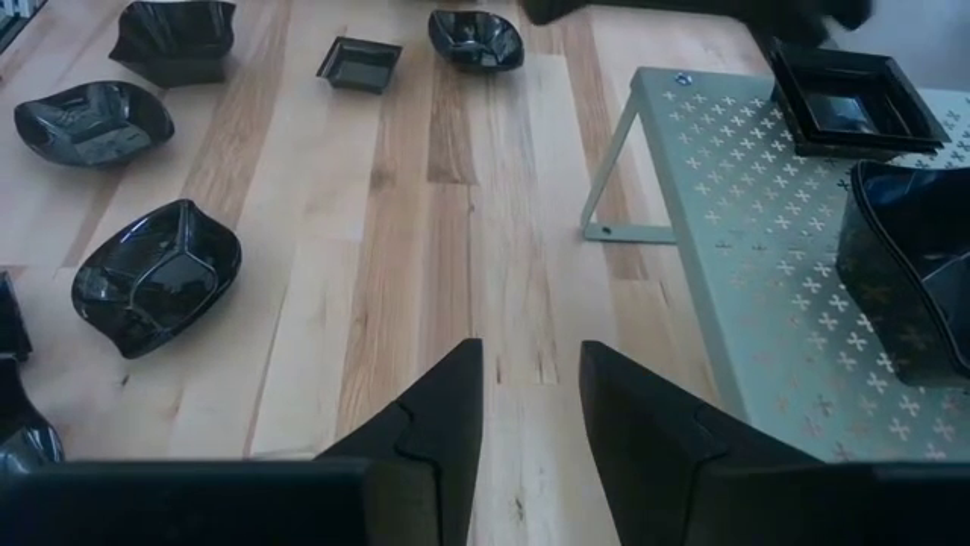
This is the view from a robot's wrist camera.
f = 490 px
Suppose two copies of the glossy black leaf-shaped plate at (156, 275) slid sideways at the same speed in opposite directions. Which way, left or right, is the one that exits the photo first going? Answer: Left
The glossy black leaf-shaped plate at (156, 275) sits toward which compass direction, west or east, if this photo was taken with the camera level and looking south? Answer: East
